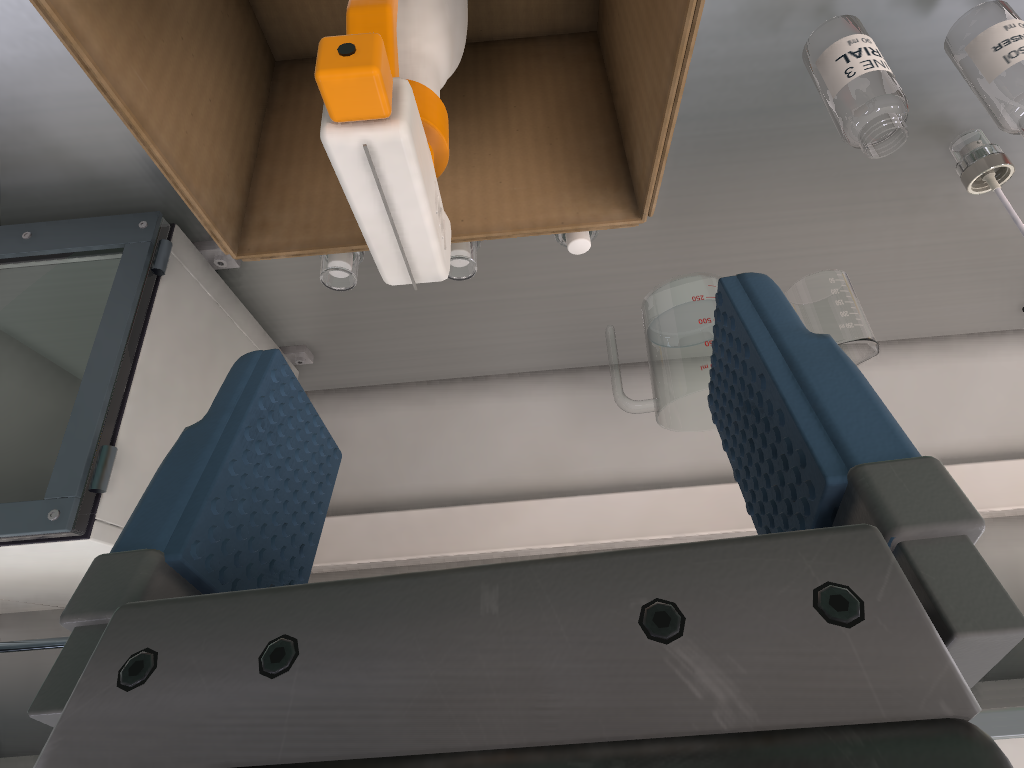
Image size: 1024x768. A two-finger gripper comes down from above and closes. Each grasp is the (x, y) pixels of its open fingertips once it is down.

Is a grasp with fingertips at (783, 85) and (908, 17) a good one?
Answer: Yes

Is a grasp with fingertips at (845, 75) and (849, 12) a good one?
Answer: Yes

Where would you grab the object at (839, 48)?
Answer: [[797, 67], [896, 29]]

